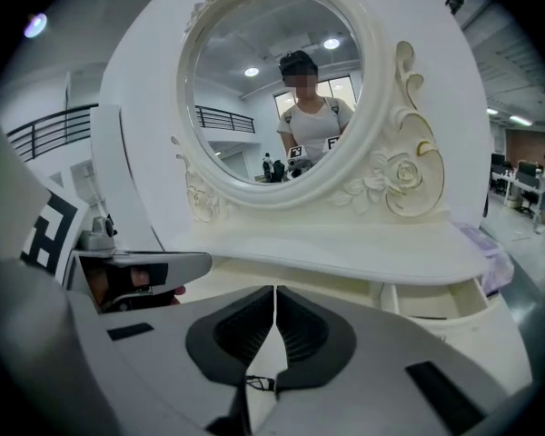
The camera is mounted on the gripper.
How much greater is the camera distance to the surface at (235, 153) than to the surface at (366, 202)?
489.9 cm

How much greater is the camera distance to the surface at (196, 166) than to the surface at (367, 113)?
20.3 cm

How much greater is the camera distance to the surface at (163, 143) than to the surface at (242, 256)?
13.8 cm

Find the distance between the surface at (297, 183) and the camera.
24.9 cm

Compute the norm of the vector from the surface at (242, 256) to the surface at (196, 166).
28.8 cm

